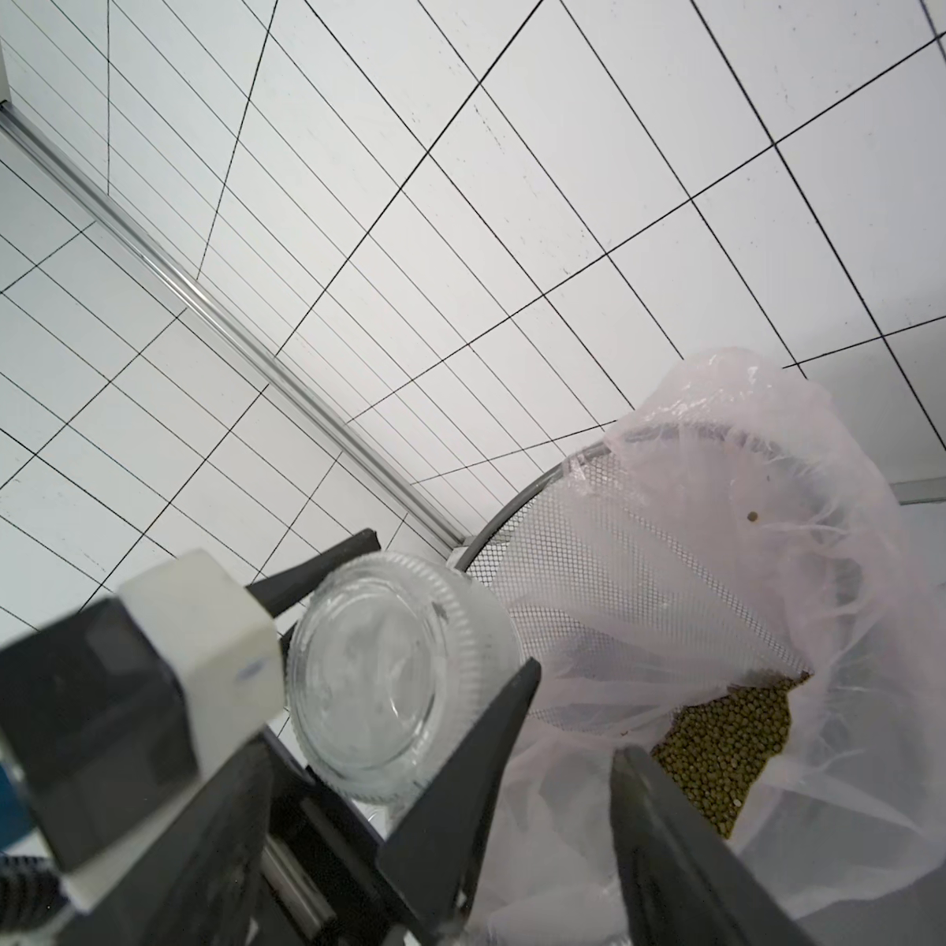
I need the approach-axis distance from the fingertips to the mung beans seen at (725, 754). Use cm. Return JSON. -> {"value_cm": 18.2}
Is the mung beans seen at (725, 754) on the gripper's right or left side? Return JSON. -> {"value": "right"}
